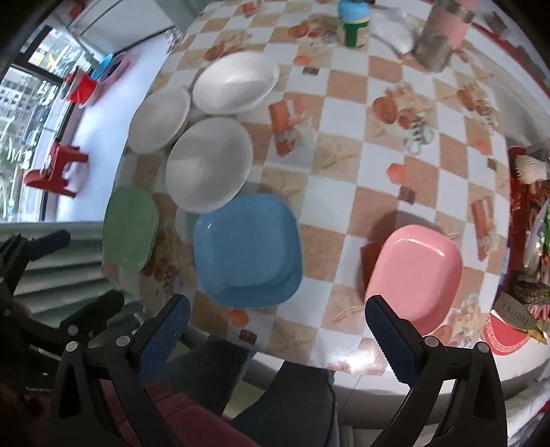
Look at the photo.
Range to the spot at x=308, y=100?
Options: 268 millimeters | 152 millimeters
268 millimeters

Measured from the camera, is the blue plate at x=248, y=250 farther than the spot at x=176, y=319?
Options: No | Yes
Yes

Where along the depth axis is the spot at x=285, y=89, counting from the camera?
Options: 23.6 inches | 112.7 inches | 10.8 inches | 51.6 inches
10.8 inches

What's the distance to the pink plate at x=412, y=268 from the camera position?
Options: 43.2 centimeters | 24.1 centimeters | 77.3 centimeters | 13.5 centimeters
24.1 centimeters

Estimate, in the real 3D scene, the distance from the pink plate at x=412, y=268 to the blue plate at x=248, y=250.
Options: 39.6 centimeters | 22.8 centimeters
22.8 centimeters

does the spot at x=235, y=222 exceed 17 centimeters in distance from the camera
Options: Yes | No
Yes

